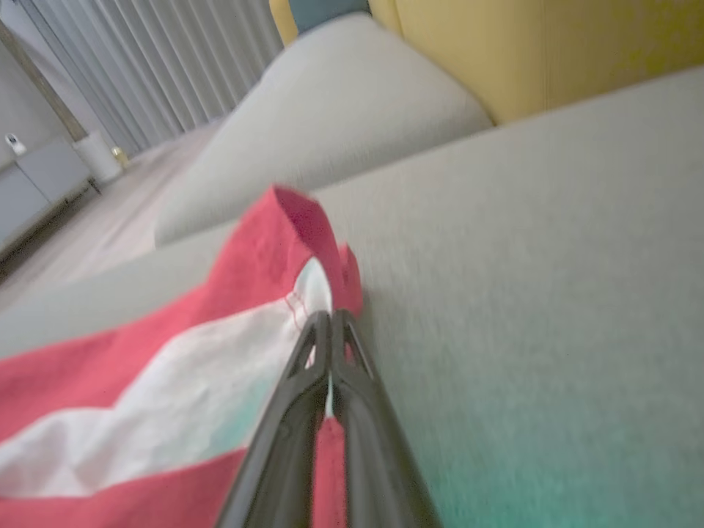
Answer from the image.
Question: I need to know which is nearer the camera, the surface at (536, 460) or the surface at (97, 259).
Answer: the surface at (536, 460)

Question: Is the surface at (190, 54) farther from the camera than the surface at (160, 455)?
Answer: yes

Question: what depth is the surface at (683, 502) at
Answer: 3.6in

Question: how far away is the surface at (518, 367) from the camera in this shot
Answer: 5.2in

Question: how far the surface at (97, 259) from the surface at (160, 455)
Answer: 73.3in

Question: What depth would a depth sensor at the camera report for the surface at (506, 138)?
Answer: 11.5in

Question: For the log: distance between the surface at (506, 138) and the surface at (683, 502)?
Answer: 10.2in

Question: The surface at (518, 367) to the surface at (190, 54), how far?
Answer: 153.3in

